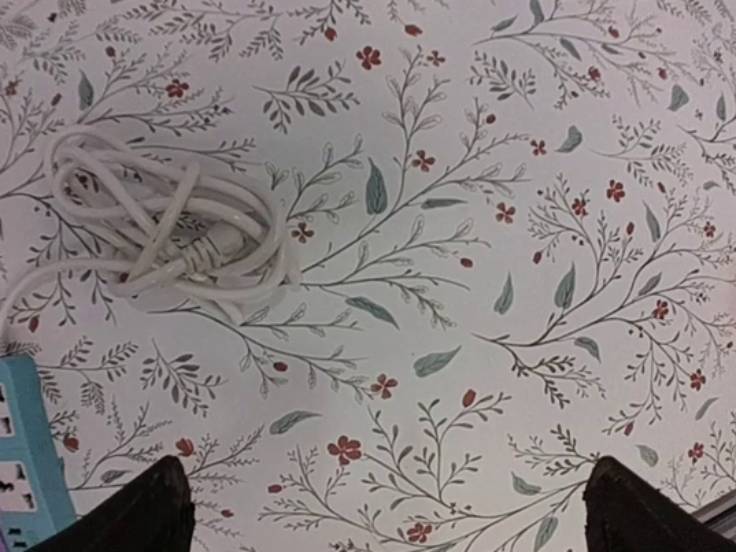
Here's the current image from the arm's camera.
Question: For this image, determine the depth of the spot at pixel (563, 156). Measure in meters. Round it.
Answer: 0.30

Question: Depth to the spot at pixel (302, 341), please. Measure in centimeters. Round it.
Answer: 27

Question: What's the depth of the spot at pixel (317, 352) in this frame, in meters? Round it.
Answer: 0.27

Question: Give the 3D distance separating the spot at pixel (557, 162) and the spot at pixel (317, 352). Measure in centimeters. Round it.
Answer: 20

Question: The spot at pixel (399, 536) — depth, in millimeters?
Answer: 272

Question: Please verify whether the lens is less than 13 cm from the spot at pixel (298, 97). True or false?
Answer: false

